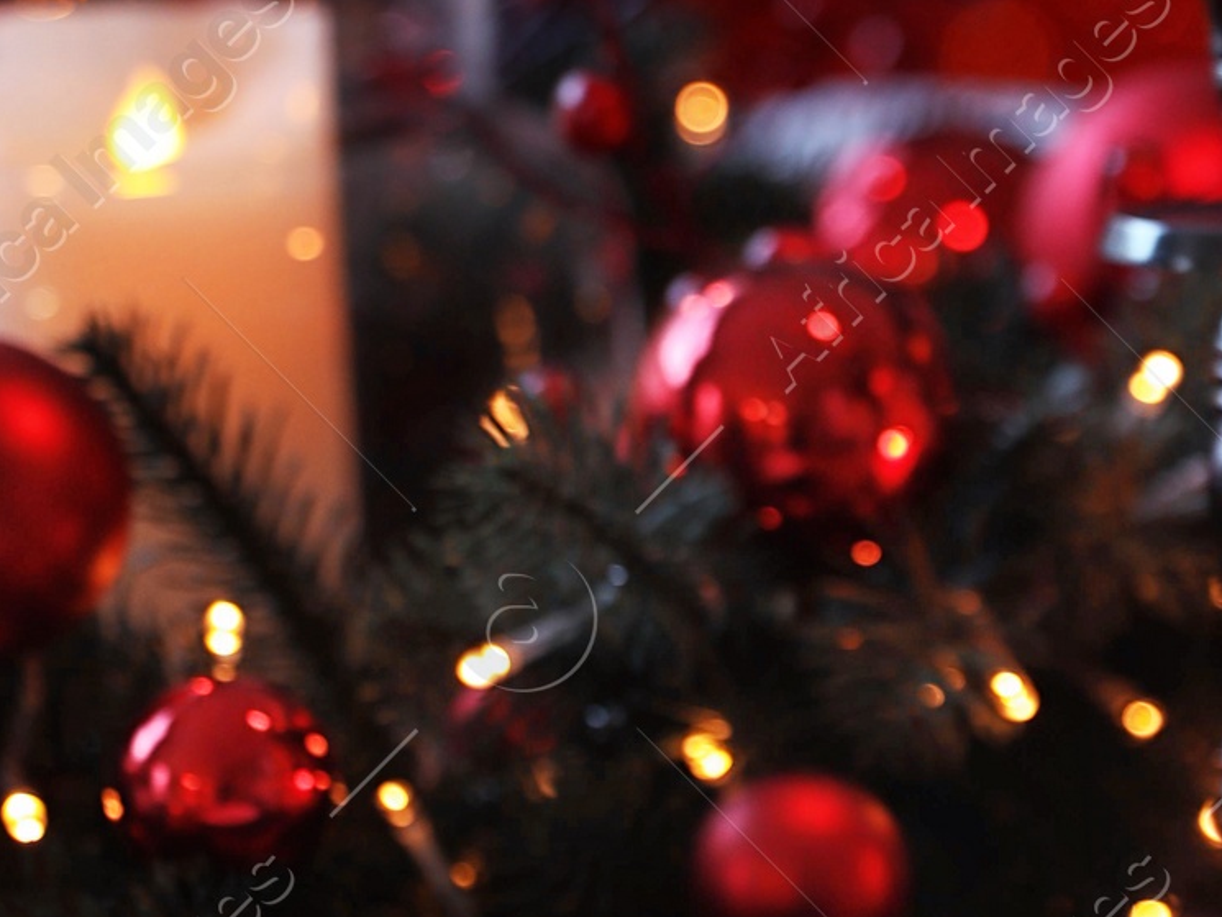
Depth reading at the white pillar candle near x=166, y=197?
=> Around 4 ft.
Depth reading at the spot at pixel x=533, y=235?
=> Around 4 ft.
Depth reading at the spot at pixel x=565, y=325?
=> Around 4 ft.
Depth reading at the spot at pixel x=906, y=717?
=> Around 4 ft.
